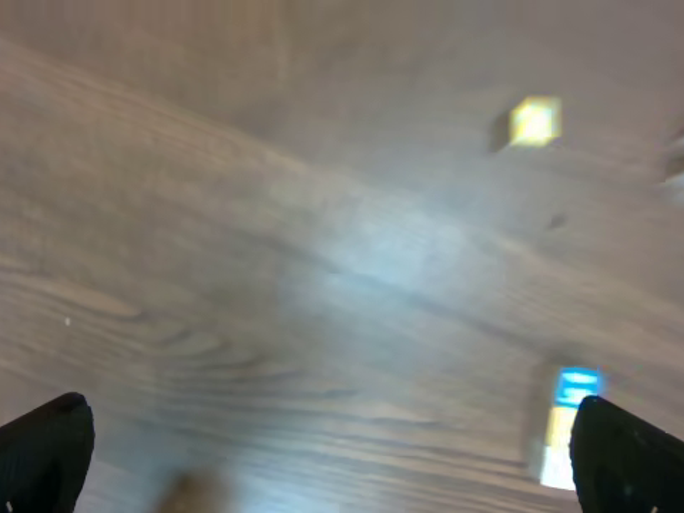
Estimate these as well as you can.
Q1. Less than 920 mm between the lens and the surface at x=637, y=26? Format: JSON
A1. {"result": true}

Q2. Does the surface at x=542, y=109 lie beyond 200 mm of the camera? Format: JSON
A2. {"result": true}

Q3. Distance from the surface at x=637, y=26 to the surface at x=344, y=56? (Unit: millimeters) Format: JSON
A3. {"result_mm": 265}

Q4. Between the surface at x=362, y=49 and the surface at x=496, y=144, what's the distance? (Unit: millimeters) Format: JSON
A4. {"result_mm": 140}

